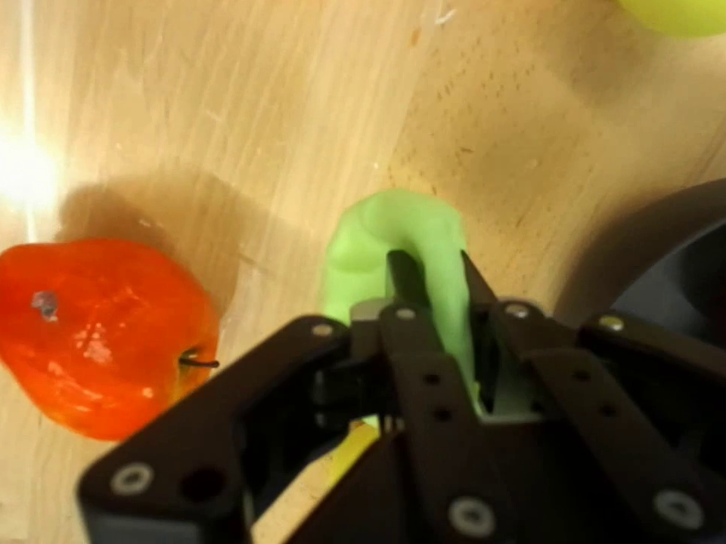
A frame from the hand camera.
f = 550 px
> Relative to the camera, is the spot at (257, 174) farther off than the spot at (173, 485)?
A) No
B) Yes
B
> Relative to the camera, is the spot at (318, 471) farther off than the spot at (578, 164)?
A) Yes
B) No
A
> Tell me the distance from the viewpoint to the spot at (587, 224).
A) 25.5 cm
B) 117.9 cm
C) 54.8 cm
D) 11.8 cm
A
> Along the viewing direction, how far away is the spot at (709, 51)?
A) 22.3 cm
B) 34.9 cm
A
> Give an estimate of the distance between the spot at (475, 202) and the spot at (318, 471).
A) 9.8 cm
B) 32.1 cm
C) 17.7 cm
C
> Measure the spot at (257, 174) to the spot at (173, 485), straight line.
A) 4.3 cm
B) 17.0 cm
C) 2.2 cm
D) 8.6 cm
B
> What's the distance to the spot at (475, 202) from the camera position?
A) 11.6 cm
B) 24.6 cm
C) 2.6 cm
D) 5.5 cm
B
